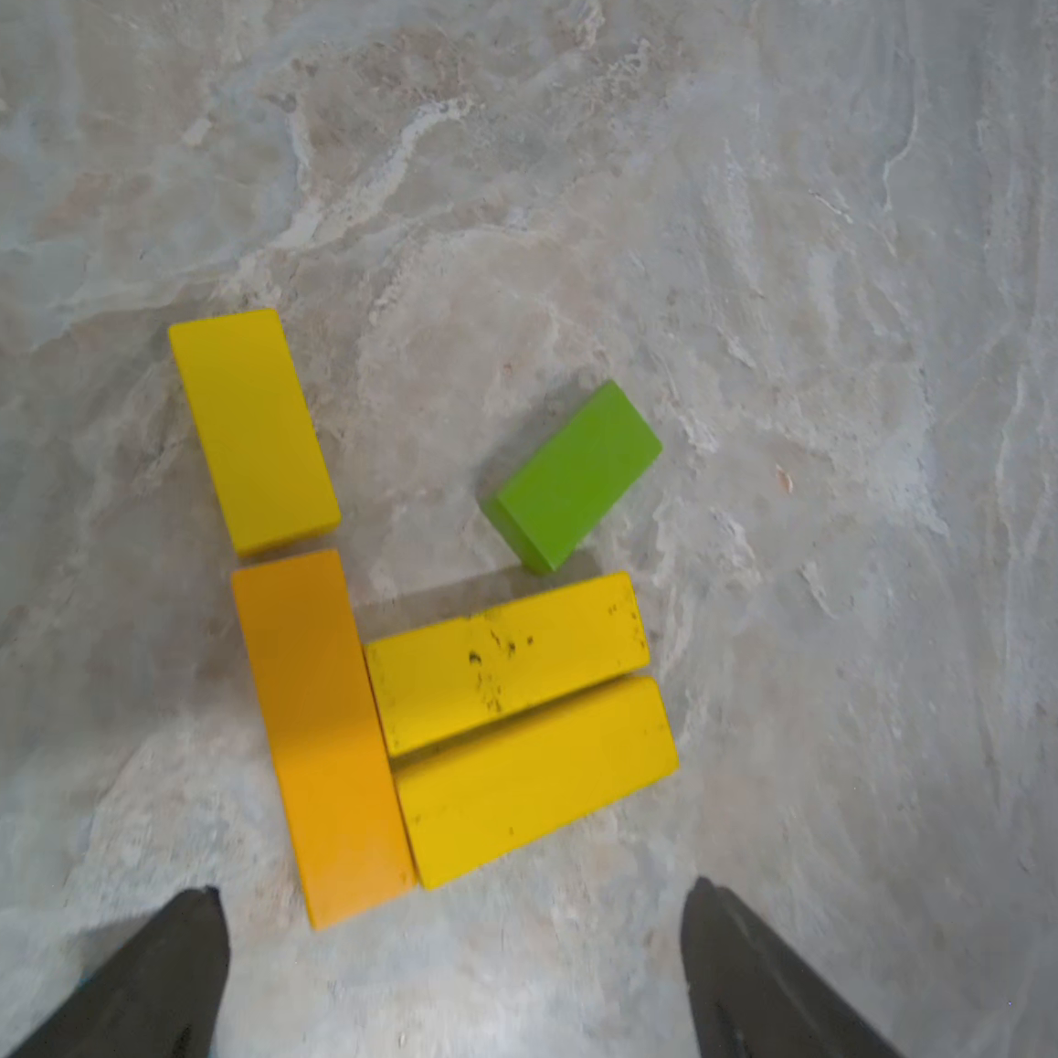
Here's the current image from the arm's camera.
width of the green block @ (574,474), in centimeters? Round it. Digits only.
3
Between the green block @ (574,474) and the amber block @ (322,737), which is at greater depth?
green block
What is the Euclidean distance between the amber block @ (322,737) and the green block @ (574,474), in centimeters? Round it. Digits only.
11
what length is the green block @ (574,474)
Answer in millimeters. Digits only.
65
